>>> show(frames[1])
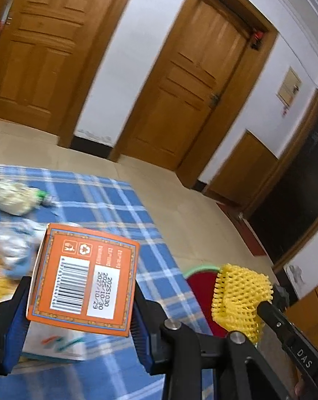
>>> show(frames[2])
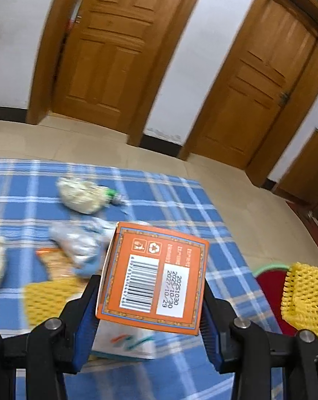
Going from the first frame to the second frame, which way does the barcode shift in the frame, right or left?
right

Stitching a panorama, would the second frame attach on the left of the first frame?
yes

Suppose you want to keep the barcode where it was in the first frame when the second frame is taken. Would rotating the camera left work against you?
yes

